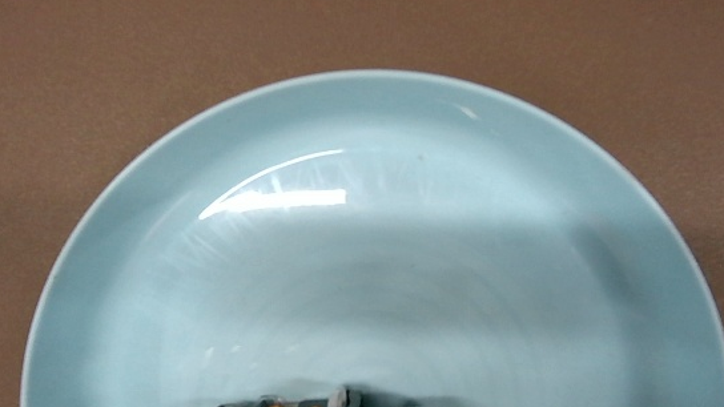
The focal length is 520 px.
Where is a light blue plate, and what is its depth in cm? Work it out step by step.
Position in the image: (402, 233)
Endpoints: (46, 286), (719, 323)
Span in the image = sqrt((719 - 46)^2 + (323 - 286)^2) = 674 px
Real span: about 17.0 cm
Depth = focal length * real span / span in the image = 520 * 17.0 / 674 = 13.1 cm
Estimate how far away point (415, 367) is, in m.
0.147
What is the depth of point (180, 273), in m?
0.145
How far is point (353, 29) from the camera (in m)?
0.144
